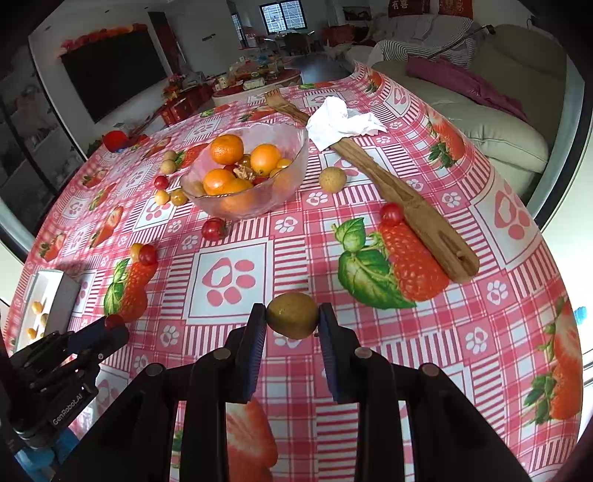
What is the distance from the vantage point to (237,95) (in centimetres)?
127.9

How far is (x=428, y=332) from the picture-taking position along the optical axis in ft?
0.396

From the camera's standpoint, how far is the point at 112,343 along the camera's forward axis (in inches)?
5.18

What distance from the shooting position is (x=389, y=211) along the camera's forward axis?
0.160 m

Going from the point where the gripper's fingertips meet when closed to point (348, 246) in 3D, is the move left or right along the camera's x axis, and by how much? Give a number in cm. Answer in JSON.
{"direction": "right", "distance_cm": 4.3}

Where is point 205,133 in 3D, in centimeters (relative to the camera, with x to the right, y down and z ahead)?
(-16.7, -23.6, 38.2)

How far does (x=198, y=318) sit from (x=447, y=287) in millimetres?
186

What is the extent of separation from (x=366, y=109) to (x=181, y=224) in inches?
12.83

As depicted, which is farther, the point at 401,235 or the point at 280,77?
the point at 280,77

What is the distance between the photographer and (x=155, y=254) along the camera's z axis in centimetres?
20.0

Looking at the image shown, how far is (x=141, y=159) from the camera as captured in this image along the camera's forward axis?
41.7 centimetres

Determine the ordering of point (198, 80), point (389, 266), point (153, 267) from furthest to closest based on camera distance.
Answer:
point (198, 80)
point (153, 267)
point (389, 266)

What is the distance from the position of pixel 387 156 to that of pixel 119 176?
0.547 metres

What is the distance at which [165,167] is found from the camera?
29.6 centimetres

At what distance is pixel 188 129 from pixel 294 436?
0.564 meters

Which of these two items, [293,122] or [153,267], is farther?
[293,122]

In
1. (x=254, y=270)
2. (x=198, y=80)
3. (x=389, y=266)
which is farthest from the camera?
(x=198, y=80)

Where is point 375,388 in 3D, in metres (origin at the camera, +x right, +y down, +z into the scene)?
(0.025, 0.040, 0.056)

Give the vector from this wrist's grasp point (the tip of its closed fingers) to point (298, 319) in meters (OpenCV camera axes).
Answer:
(0.003, -0.004, -0.020)

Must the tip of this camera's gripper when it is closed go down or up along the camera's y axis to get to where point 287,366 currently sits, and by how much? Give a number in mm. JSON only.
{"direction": "down", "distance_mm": 34}

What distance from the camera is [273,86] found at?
1295 millimetres

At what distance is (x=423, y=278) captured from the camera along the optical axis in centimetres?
14.2

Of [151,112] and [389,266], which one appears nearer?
[389,266]

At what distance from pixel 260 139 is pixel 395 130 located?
17.7cm

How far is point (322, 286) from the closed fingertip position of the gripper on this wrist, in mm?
37

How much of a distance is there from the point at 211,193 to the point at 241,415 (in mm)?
189

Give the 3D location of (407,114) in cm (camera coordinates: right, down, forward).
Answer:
(16.0, -19.0, 23.9)
